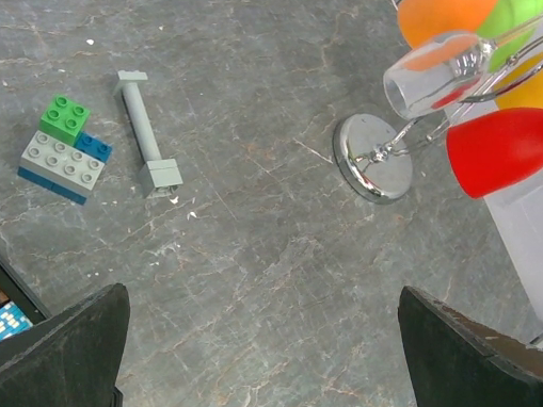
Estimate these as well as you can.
<question>How far should the hand move laterally to line up with the grey peg?</question>
<answer>Left by 110 millimetres.</answer>
<question>how far do I still have to push forward to be even with the grey peg</question>
<answer>266 millimetres.</answer>
